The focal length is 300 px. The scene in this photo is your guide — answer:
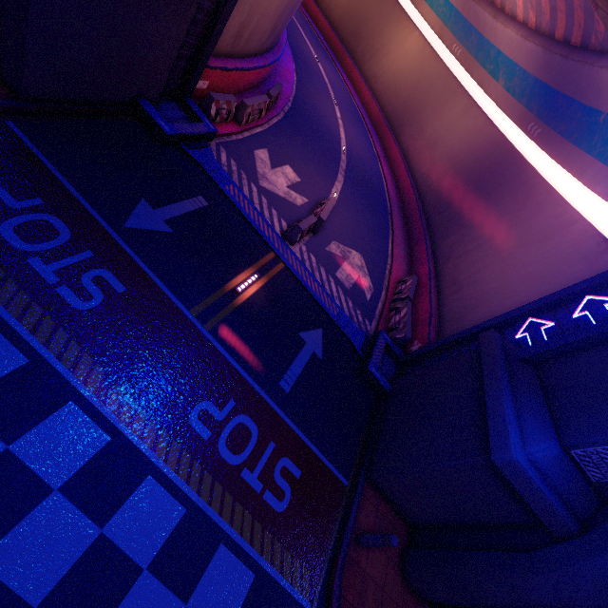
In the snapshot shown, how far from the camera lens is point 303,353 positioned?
30.3 feet

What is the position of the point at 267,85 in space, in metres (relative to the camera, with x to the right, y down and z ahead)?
(-2.06, -12.30, 17.16)

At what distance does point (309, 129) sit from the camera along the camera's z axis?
740 inches

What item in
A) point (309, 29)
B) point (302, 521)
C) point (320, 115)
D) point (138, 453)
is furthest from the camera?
point (309, 29)

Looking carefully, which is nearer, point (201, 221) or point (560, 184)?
point (201, 221)

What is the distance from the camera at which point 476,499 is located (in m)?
7.02

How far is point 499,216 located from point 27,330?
19661 mm

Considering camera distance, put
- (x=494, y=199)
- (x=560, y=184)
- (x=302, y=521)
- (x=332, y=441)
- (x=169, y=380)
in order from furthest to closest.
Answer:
(x=494, y=199) → (x=560, y=184) → (x=332, y=441) → (x=302, y=521) → (x=169, y=380)

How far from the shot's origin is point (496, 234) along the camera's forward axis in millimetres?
15680

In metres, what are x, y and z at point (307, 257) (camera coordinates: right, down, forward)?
(0.13, -1.80, 11.88)

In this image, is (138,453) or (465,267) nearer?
(138,453)

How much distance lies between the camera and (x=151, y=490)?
5.20 metres

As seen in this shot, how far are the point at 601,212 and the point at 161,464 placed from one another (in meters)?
17.0

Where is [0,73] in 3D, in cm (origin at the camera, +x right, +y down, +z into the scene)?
(-656, -498, 657)

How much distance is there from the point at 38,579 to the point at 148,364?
324cm

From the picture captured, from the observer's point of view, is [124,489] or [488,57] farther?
[488,57]

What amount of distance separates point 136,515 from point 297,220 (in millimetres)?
10690

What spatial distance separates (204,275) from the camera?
26.7 feet

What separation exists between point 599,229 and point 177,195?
15213mm

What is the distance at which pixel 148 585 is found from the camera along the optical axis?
4.64 meters

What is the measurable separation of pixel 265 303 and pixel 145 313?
11.3 feet

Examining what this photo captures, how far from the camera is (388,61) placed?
106 feet

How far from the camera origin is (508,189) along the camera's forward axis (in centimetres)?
1727
